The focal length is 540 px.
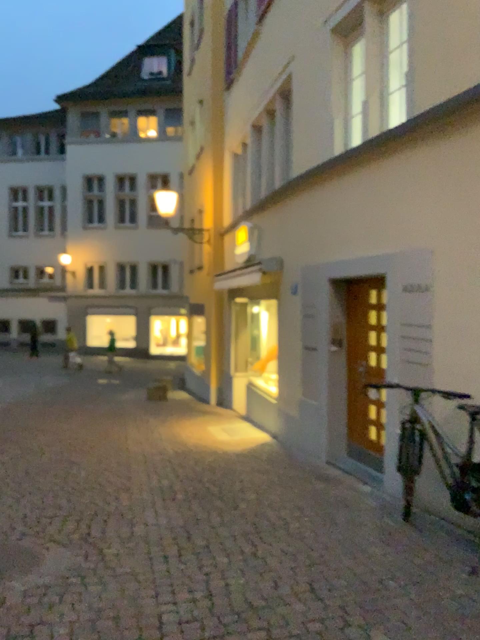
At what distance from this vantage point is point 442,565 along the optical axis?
3.33 meters

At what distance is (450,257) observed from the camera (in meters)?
4.14

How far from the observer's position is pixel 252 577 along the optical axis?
3213 mm

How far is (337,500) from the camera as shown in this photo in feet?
15.3

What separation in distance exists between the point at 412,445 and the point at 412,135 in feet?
8.47

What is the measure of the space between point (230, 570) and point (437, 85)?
3.89m

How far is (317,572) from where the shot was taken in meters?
3.26

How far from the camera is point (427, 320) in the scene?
4441 millimetres

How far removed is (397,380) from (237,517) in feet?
5.98

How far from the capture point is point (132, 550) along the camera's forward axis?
3.62 m

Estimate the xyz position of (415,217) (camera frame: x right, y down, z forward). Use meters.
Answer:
(1.49, -0.81, 4.53)

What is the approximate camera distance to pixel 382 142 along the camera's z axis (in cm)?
497

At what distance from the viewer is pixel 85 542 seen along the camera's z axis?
146 inches

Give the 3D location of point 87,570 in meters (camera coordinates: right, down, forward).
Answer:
(-0.92, 1.57, 3.28)

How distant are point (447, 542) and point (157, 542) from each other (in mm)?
1998

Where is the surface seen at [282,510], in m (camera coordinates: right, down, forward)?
(0.36, 1.62, 4.42)
